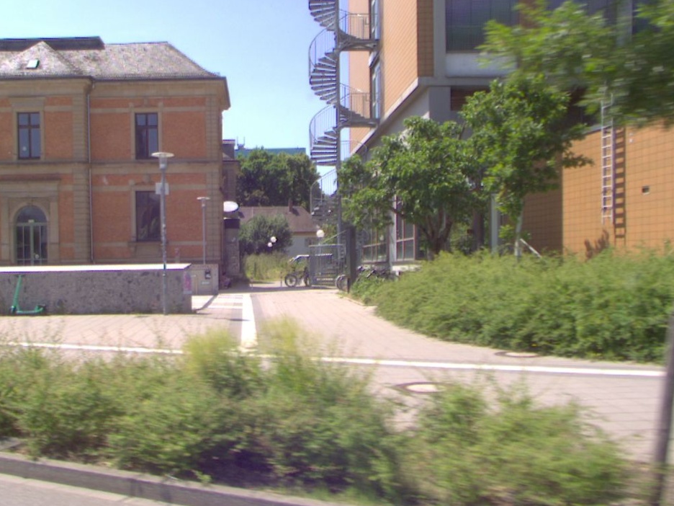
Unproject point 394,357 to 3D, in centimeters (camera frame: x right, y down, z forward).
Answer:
(82, 150, 1074)

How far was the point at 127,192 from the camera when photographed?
1460 inches

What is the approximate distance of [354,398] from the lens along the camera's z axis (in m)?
5.84

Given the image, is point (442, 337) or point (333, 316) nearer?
point (442, 337)

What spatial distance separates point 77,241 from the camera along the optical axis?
3600cm

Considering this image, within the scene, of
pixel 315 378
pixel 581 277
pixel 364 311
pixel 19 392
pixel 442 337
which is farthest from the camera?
pixel 364 311

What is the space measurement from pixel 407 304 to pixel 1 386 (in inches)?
406

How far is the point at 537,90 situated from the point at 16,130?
3606 centimetres

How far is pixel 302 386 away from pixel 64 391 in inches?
82.8

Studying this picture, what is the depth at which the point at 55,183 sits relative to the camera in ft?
117

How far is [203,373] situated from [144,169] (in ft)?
110

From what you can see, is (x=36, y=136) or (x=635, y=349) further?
(x=36, y=136)

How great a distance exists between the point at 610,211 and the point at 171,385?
62.7 feet

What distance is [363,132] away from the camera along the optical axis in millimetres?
39168

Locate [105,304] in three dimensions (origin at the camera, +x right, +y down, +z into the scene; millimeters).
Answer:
(-6444, 1367, 18970)

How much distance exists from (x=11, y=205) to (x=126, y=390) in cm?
3384

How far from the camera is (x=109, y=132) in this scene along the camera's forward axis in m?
37.1

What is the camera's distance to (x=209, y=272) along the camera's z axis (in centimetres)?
3056

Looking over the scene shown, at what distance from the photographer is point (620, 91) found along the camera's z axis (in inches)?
177

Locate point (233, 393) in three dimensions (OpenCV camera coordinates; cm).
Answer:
(-79, 103, 531)

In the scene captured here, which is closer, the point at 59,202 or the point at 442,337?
the point at 442,337

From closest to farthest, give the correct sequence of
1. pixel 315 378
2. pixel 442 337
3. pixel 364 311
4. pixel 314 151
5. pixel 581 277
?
pixel 315 378, pixel 581 277, pixel 442 337, pixel 364 311, pixel 314 151

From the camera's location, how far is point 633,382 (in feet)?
28.2
